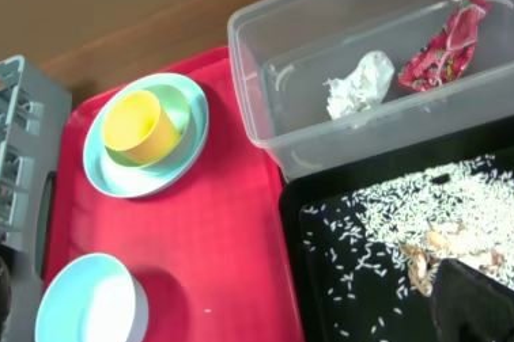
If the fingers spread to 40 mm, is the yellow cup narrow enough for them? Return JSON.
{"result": false}

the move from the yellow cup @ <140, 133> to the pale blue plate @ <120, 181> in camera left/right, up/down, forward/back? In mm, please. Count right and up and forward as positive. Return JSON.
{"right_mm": -41, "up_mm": -63, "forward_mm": 83}

